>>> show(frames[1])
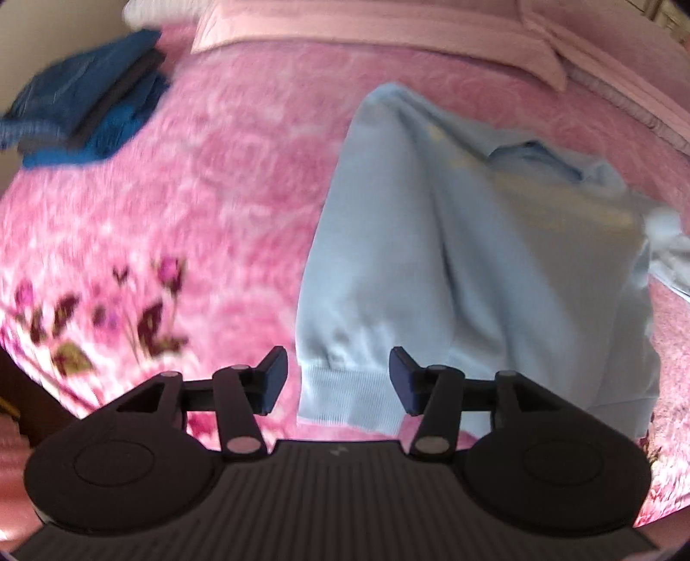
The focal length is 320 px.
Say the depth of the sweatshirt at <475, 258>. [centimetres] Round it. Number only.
32
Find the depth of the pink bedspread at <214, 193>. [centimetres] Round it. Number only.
36
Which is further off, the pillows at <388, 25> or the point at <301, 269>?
pillows at <388, 25>
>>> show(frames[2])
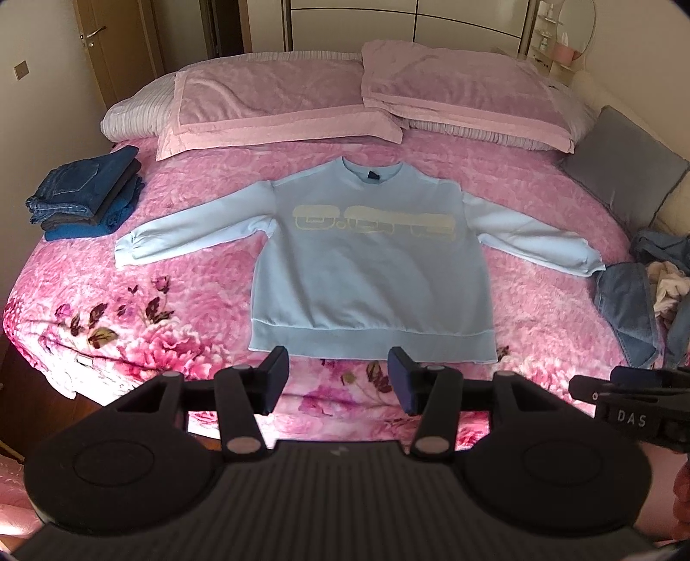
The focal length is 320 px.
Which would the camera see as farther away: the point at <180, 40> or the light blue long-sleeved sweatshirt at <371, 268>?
point at <180, 40>
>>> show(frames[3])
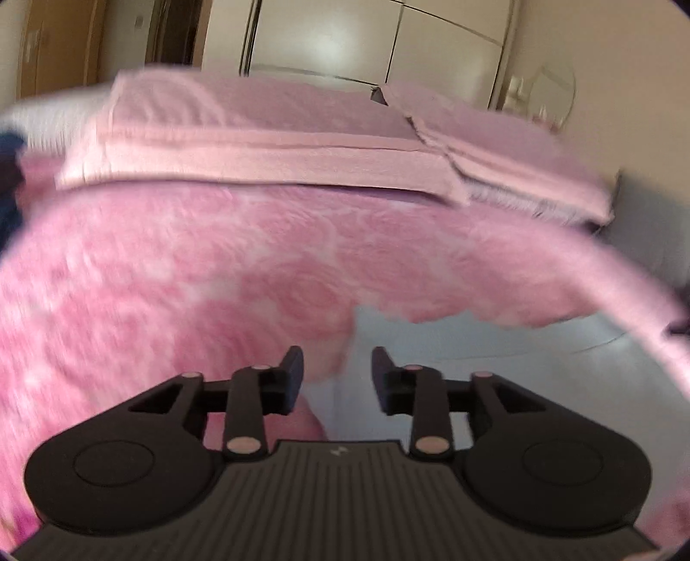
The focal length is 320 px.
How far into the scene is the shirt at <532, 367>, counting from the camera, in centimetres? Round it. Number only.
25
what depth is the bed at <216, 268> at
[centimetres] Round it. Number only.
31
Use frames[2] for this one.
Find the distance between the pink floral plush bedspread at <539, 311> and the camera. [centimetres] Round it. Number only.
56
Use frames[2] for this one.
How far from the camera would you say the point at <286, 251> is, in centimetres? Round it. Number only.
63
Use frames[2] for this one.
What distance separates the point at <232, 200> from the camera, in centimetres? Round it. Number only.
74
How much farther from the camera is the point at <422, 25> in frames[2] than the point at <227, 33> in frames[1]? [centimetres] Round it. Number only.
118
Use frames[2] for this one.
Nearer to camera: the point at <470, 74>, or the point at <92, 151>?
point at <470, 74>
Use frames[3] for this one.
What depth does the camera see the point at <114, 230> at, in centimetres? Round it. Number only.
33
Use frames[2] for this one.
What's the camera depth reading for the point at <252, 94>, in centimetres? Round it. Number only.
83
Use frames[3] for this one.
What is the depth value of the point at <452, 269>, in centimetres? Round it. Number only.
41
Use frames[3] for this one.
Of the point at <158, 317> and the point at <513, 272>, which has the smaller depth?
point at <158, 317>
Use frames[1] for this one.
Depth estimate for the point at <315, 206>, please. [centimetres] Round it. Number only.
35
